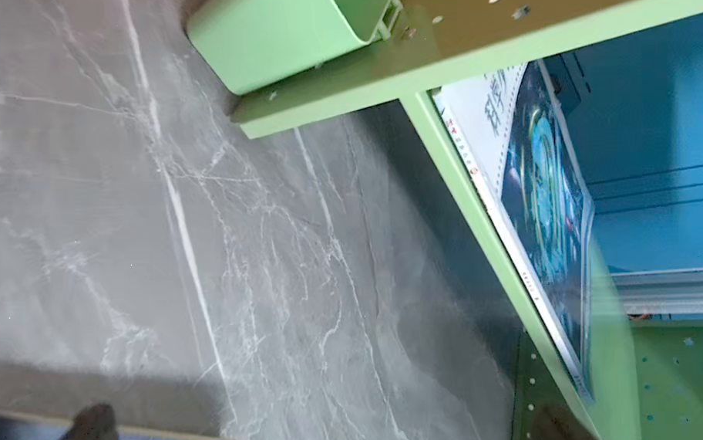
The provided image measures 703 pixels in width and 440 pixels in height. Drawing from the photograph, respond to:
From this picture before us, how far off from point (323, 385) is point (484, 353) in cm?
28.7

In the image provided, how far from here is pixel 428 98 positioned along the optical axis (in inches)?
10.08

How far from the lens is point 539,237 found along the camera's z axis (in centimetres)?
36.1

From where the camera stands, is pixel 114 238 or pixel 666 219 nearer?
pixel 114 238

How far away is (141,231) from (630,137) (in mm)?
528

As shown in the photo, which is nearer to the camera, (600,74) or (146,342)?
(146,342)

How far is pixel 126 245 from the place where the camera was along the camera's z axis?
0.25 meters

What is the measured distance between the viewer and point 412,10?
0.28 metres

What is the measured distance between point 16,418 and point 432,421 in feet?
1.18

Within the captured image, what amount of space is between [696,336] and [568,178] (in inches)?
11.31

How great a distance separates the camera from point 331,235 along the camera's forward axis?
39.0cm

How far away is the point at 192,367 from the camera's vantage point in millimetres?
279

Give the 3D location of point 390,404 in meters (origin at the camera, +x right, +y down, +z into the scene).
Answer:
(0.029, 0.130, 0.432)

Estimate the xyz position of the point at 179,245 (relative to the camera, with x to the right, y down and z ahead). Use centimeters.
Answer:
(-9.3, 1.1, 27.9)

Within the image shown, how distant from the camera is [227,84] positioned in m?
0.30

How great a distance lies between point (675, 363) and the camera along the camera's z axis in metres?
0.60

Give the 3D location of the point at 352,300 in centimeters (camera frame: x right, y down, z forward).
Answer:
(-0.1, 5.4, 40.5)

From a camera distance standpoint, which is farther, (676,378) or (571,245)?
(676,378)

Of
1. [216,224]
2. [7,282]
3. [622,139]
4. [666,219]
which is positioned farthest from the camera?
[666,219]

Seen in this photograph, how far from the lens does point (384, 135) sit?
47.4 centimetres

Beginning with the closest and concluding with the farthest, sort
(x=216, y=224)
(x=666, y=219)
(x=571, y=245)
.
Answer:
(x=216, y=224), (x=571, y=245), (x=666, y=219)

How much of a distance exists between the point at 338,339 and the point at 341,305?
22 millimetres

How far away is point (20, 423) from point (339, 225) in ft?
0.80
